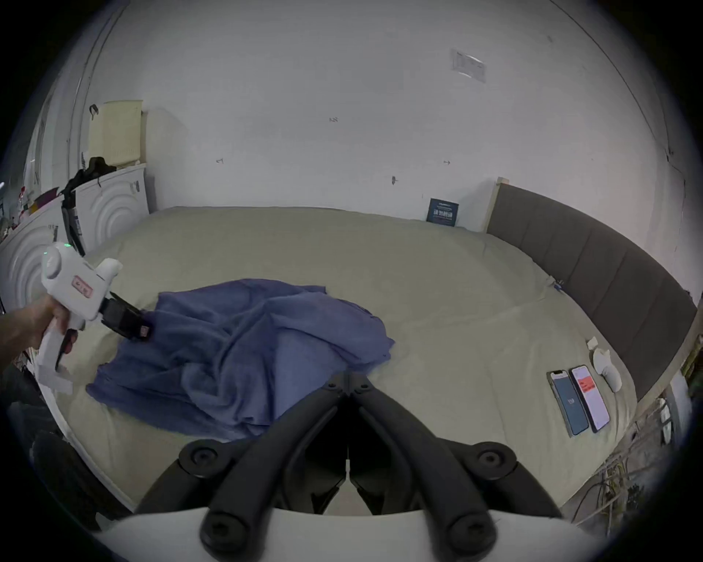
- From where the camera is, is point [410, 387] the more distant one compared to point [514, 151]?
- No.
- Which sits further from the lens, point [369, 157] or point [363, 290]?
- Point [369, 157].
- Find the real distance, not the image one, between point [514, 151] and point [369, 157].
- Approximately 92.5 cm.
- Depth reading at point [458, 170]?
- Approximately 95.2 cm.
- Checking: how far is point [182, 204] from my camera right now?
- Approximately 100.5 cm.
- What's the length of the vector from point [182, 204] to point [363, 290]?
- Approximately 137.5 cm.
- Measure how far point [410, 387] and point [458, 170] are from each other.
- Approximately 115.8 cm.
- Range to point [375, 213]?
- Approximately 110.0 cm.
